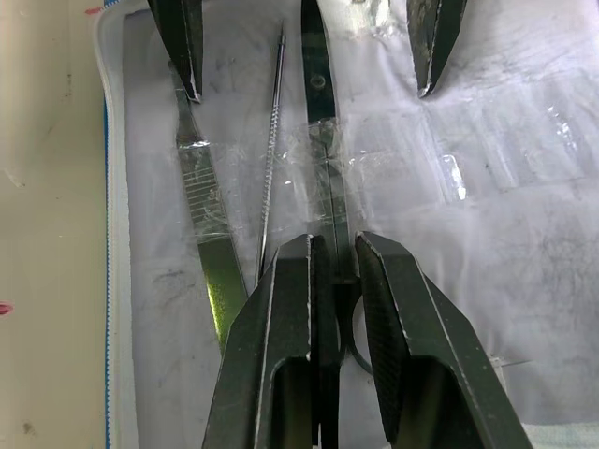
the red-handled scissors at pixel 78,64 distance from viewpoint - not in view
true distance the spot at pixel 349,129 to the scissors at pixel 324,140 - 9 mm
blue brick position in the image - blue brick not found
